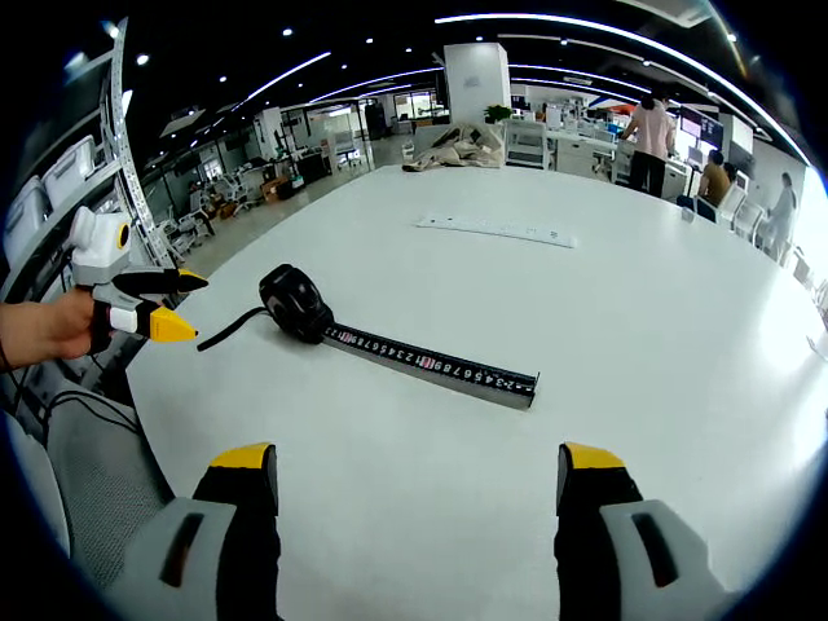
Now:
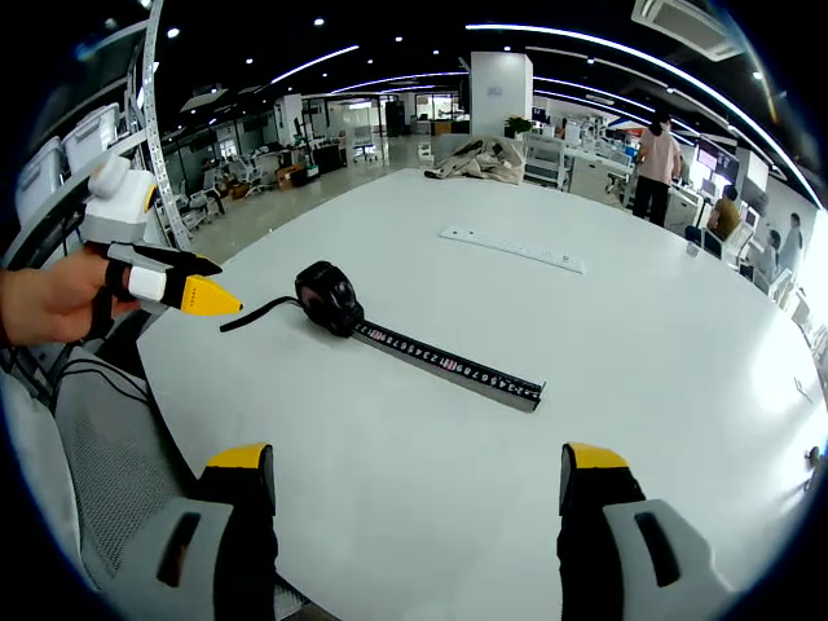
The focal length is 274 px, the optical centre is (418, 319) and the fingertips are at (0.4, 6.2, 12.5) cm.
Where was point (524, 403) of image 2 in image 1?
[517, 399]
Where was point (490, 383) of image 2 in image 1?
[475, 380]
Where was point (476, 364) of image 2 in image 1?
[457, 358]
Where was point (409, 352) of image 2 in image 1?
[382, 353]
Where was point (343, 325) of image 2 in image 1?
[310, 330]
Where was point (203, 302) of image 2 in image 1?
[166, 332]
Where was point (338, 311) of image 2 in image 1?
[302, 315]
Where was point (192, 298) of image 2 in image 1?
[156, 330]
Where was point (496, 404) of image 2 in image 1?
[484, 402]
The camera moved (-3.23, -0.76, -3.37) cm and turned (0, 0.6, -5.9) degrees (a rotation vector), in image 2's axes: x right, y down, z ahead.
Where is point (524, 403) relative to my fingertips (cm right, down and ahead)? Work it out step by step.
In image 1: (517, 399)
Lens distortion: too large to triangulate
Depth by eye ~ 25.3 cm
Right of the camera ~ 10.7 cm
Down from the camera ~ 8.5 cm
From the fingertips = (right, down, depth) - fingertips = (10.7, 8.5, 25.3) - (0.4, 6.2, 12.5) = (10.3, 2.3, 12.8) cm
If I closed now, would that point be between the fingertips? no
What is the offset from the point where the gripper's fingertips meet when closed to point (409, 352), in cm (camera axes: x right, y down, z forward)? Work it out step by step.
In image 1: (382, 353)
Lens distortion: small
With the camera's turn undone = (382, 353) rotated by (0, -0.6, 5.9) degrees = (376, 349)
Shift in x = 376 - 409 = -33 px
Pixels from centre = 376 - 418 = -42 px
Depth = (focal length * move right - pixels from centre * move ahead) / shift = (274 * (-3.23) - (-42) * (-3.37)) / (-33) = (-885.02 - 141.54) / (-33) = -1026.56 / (-33) = 31.1 cm
Right of the camera = (x - centre x) * depth / focal length = (409 - 418) * 31.1 / 274 = -1.0 cm
Down from the camera = (y - centre y) * depth / focal length = (352 - 319) * 31.1 / 274 = 3.7 cm
From the fingertips = (right, down, depth) - fingertips = (-1.0, 3.7, 31.1) - (0.4, 6.2, 12.5) = (-1.4, -2.5, 18.6) cm
If I closed now, would that point be between the fingertips? no
